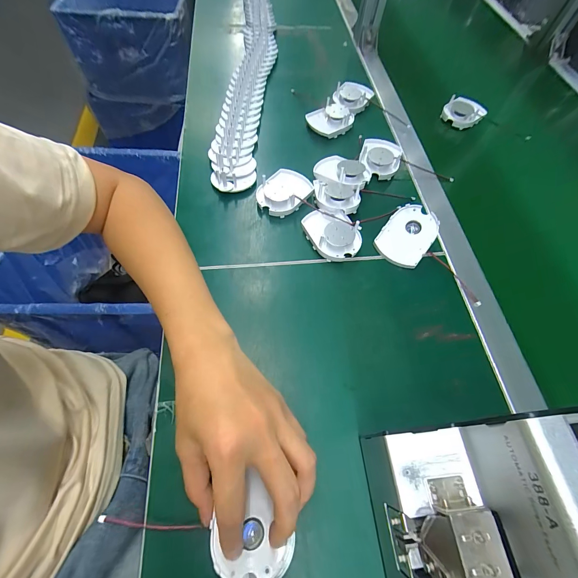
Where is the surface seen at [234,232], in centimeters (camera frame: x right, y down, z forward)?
(-7.3, -7.5, 39.8)

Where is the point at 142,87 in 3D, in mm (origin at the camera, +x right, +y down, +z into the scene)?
(-570, -781, 1164)

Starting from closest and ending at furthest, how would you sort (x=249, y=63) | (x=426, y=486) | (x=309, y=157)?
(x=426, y=486)
(x=309, y=157)
(x=249, y=63)

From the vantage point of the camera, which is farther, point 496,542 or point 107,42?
point 107,42

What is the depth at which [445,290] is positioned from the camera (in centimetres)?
36.1

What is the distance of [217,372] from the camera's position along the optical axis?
0.777ft

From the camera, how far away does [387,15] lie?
0.899m

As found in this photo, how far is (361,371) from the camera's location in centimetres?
31.9

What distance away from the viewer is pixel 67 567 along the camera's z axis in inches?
11.52

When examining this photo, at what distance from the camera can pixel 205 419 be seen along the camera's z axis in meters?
0.210

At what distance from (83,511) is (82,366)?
0.564 ft

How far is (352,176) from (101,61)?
1.197m

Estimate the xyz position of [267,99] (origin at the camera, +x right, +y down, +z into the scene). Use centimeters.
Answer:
(-3.8, -33.5, 53.0)

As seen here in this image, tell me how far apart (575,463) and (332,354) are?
0.201 metres

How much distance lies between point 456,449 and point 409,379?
11.1 centimetres

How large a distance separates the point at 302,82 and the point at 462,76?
1016mm

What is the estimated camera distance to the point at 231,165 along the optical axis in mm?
431

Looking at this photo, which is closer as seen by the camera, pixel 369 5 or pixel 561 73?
pixel 369 5

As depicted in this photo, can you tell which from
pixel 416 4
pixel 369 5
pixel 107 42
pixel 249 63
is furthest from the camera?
pixel 107 42

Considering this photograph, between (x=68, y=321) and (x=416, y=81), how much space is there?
143.9 cm

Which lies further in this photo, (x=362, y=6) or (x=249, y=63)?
(x=362, y=6)

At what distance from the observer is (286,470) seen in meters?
0.203

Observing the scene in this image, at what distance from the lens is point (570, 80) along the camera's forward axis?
68.2 cm
